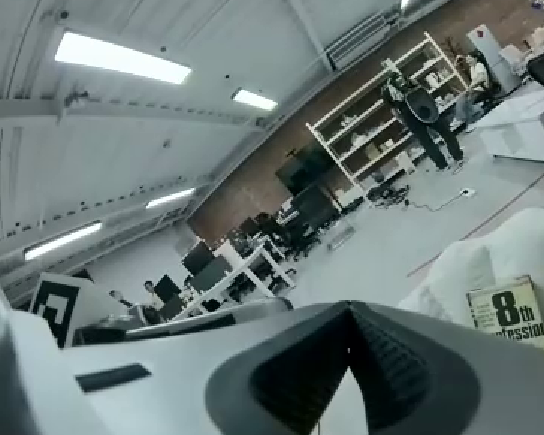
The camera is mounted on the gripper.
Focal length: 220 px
* **measured depth of the book at pixel (511, 314):** 0.3 m
* **point (239, 90) depth value:** 2.9 m
* **distance to point (184, 223) minus distance to point (247, 11):** 4.6 m
* **farther from viewpoint point (269, 130) vs point (214, 82):** point (269, 130)
* **nearer to lens (point (535, 71) / point (493, 35)):** point (535, 71)
